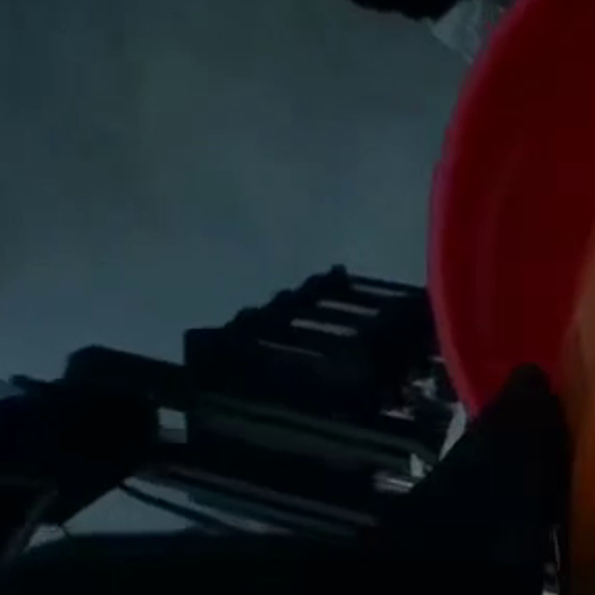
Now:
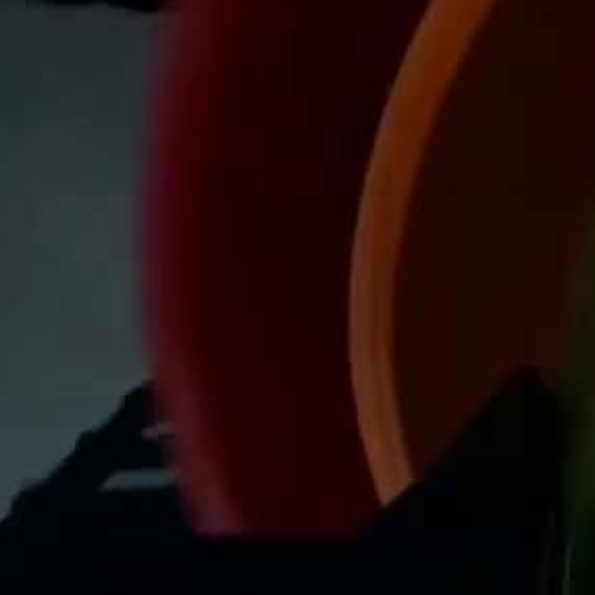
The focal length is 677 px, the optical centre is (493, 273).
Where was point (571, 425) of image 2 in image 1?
on the gripper
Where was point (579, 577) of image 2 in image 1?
on the gripper
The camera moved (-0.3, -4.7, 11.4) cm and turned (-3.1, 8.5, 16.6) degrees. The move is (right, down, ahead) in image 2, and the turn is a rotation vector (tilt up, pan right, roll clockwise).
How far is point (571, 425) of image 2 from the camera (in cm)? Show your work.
Match in image 1: it moves with the camera, so can't triangulate
Estimated depth ≈ 8.1 cm
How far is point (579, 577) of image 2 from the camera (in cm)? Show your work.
Match in image 1: it moves with the camera, so can't triangulate
Estimated depth ≈ 7.3 cm
